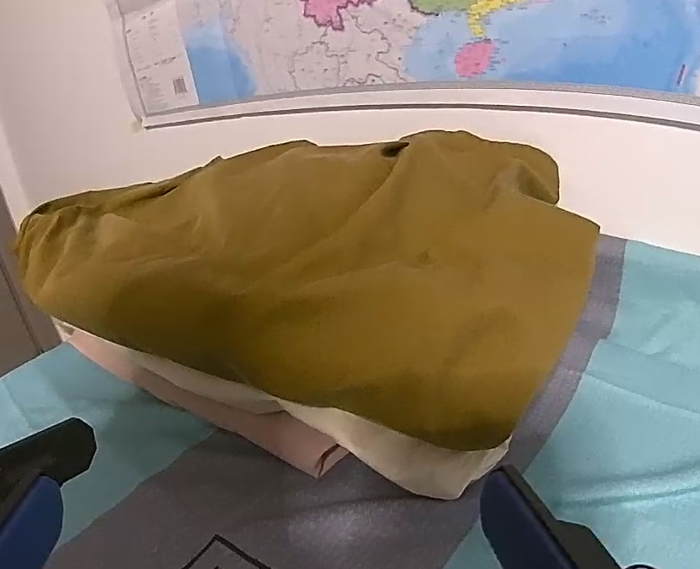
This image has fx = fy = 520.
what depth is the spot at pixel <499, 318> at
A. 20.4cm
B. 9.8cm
A
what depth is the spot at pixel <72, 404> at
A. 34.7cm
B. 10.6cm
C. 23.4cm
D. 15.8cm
A
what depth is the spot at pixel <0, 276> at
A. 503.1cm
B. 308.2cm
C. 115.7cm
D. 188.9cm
C
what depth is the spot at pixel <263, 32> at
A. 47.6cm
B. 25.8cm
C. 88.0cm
A
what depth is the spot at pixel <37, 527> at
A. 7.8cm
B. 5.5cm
A
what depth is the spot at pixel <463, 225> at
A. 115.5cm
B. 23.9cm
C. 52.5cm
B
